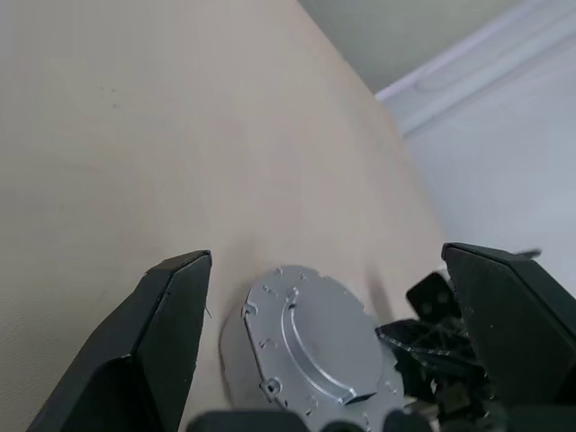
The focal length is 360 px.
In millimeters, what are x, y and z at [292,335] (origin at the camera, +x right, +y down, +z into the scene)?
(2, 52, 157)

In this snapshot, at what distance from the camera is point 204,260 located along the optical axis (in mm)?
99

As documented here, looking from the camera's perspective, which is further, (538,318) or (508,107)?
(508,107)

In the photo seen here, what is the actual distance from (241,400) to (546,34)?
1047mm

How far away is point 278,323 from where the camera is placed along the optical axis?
0.522 ft

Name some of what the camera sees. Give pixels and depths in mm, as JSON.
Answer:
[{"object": "lid", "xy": [314, 337], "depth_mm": 163}]

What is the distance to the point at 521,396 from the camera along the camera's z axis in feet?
0.23

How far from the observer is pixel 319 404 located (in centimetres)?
14.5

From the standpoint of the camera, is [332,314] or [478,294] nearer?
[478,294]

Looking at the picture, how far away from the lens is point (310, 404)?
0.466ft

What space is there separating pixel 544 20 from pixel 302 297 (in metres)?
1.00

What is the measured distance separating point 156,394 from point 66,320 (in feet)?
0.24

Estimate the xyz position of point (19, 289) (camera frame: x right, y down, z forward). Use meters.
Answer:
(-0.083, 0.022, 0.109)

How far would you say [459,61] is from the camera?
2.890ft

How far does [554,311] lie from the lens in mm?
62

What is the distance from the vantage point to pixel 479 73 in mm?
869

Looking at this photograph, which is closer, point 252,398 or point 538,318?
point 538,318

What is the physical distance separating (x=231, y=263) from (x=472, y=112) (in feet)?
2.90
